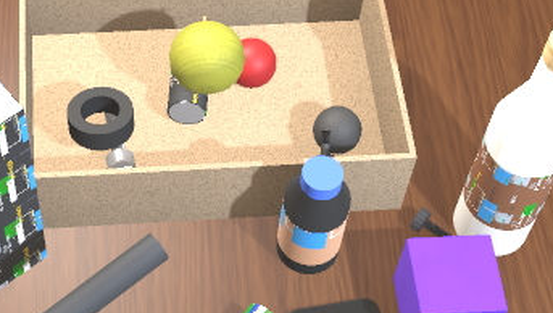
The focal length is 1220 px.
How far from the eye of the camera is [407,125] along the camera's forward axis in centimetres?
95.4

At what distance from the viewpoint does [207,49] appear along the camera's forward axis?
0.96 metres

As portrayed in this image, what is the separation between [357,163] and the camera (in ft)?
3.07

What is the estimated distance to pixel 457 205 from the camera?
0.99 metres

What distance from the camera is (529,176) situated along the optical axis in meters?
0.89

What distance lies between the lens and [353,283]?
95.9 cm
